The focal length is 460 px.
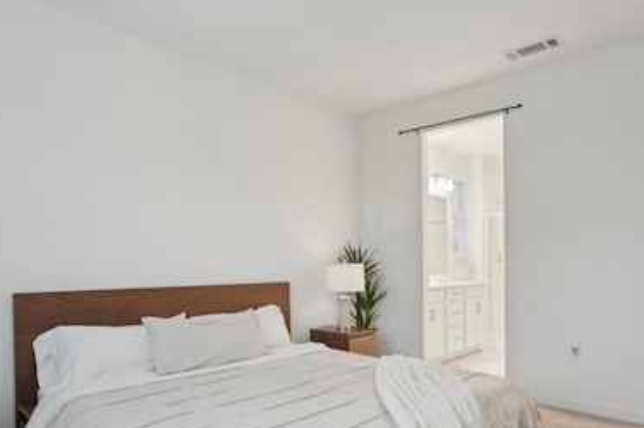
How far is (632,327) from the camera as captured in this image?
11.2ft

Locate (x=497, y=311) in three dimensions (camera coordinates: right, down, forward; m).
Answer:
(2.58, 1.46, 6.54)

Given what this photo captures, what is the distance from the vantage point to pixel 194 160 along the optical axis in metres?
3.87

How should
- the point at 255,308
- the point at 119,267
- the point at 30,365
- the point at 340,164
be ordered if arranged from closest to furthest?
the point at 30,365 < the point at 119,267 < the point at 255,308 < the point at 340,164

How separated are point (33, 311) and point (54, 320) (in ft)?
0.43

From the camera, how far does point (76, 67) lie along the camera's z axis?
3.30m

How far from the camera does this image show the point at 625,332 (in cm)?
343

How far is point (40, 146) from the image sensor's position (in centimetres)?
307

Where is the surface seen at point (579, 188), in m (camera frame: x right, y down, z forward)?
(2.14, -0.19, 3.80)

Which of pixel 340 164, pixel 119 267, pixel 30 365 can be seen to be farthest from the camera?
pixel 340 164

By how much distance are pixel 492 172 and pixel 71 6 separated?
595 centimetres

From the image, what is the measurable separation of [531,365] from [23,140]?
167 inches

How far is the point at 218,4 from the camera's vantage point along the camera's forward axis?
10.5 feet

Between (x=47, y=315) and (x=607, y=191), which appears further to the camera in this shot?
(x=607, y=191)

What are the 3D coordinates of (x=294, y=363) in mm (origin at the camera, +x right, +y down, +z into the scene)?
(-186, 1029, 3020)

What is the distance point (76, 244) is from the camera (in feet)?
10.3

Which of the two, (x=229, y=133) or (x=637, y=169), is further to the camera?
(x=229, y=133)

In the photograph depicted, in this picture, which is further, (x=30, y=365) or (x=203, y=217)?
(x=203, y=217)

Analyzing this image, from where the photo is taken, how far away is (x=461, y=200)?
708cm

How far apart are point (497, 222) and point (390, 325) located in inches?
111

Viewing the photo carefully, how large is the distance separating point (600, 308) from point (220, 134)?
3.47m

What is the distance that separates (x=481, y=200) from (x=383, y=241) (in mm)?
2731

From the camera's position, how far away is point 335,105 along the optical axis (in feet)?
16.8
